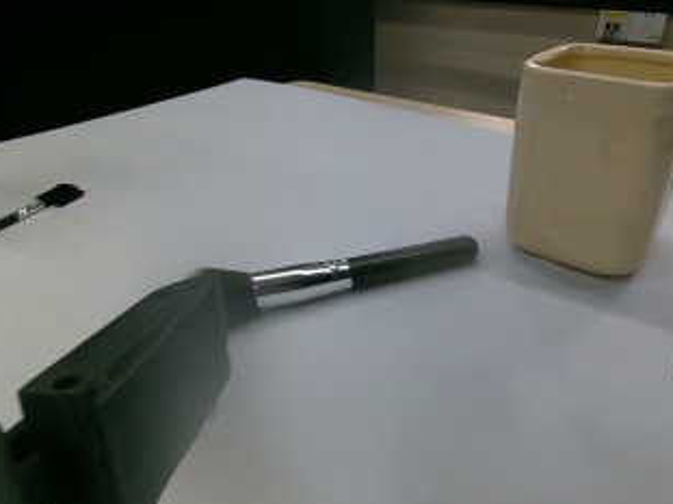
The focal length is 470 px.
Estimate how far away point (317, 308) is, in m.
0.249
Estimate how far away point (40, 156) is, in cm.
43.9
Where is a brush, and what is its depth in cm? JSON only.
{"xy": [61, 193], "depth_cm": 36.7}
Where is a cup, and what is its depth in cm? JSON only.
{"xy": [606, 96], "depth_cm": 21.3}
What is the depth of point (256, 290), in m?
0.236
